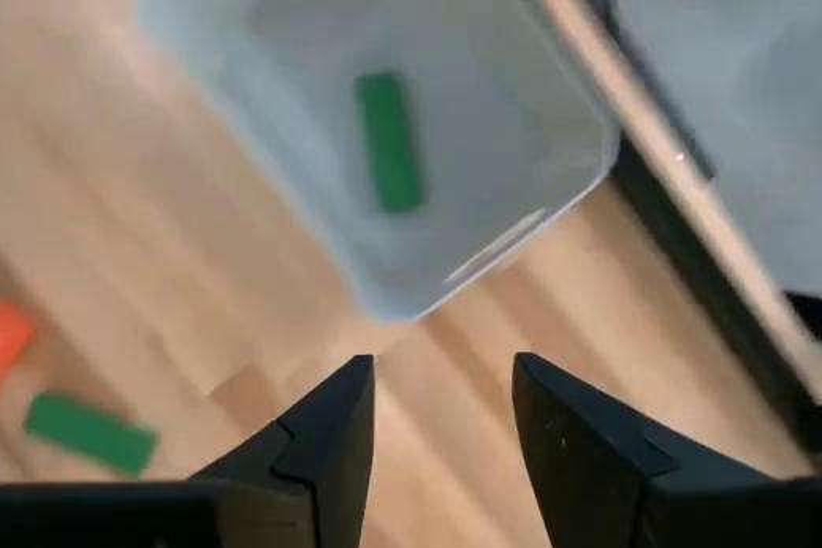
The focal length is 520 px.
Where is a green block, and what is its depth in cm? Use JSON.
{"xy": [65, 422], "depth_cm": 32.1}
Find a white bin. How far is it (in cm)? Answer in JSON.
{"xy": [512, 121], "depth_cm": 29.8}
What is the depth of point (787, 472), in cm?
32.9
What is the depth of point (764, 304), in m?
0.314
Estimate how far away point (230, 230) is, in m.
0.311
